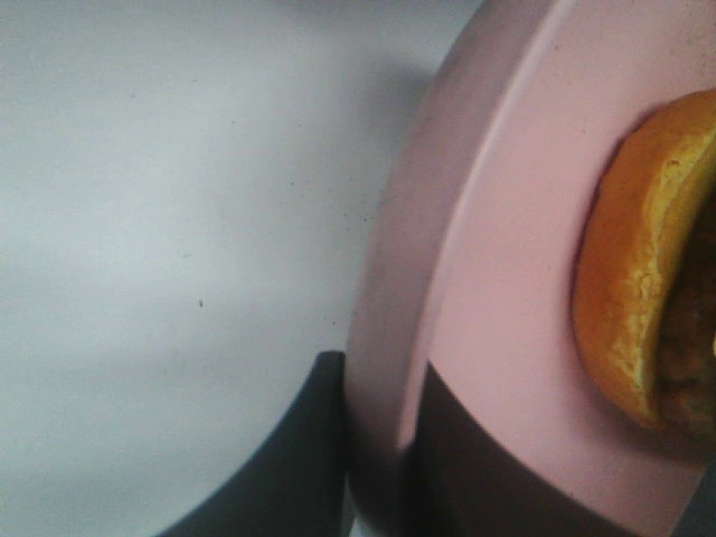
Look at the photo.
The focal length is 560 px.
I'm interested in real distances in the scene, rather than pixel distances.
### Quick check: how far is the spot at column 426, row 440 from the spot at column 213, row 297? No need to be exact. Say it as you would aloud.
one hundred thirty-three millimetres

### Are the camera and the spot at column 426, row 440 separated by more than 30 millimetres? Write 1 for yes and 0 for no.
1

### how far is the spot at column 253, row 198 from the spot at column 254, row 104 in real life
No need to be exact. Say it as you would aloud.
thirty-two millimetres

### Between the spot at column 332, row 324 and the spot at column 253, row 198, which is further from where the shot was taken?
the spot at column 332, row 324

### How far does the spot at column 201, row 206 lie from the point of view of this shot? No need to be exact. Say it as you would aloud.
one hundred eighty-nine millimetres

